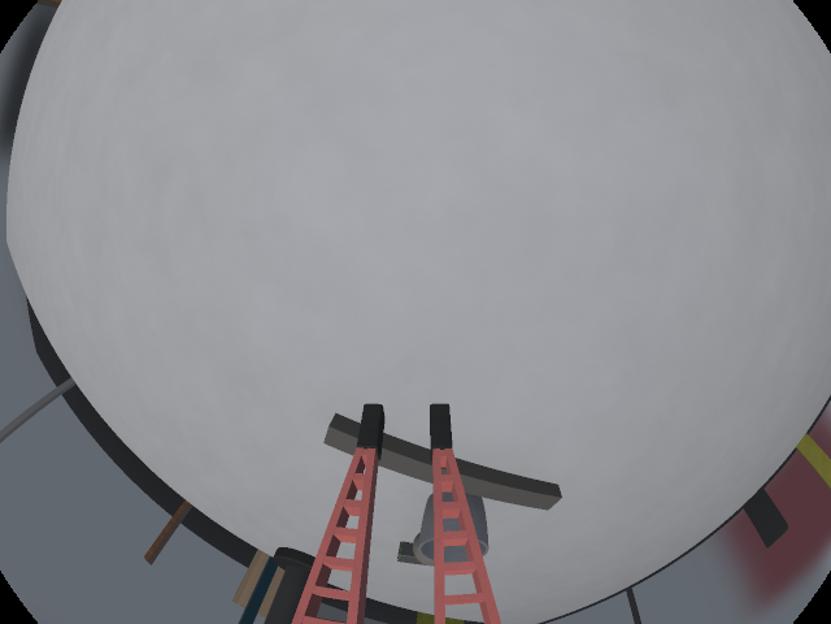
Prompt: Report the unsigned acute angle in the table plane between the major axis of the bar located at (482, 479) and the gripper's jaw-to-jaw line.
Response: about 24 degrees

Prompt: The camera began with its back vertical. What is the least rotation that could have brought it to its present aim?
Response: about 69 degrees

